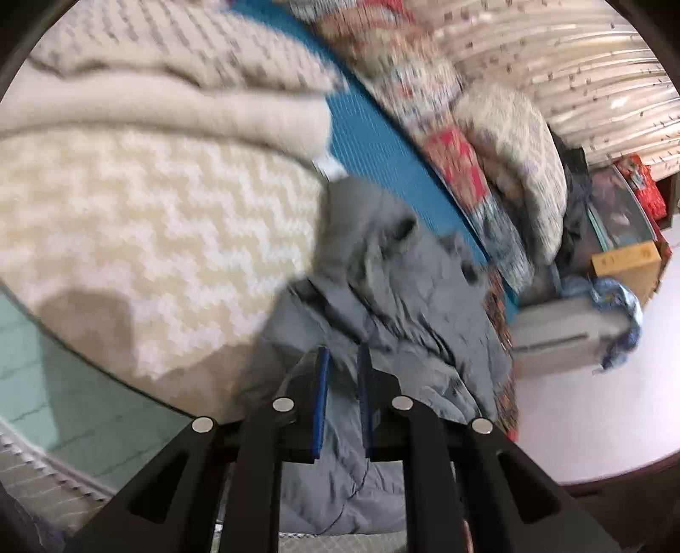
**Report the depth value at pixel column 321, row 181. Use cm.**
26.4 centimeters

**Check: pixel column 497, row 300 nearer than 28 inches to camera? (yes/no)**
yes

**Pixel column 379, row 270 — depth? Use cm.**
23.4 centimeters

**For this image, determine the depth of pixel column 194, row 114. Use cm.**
15.0 centimeters

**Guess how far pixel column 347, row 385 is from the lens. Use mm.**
185 millimeters

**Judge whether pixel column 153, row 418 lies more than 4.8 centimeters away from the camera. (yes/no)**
yes

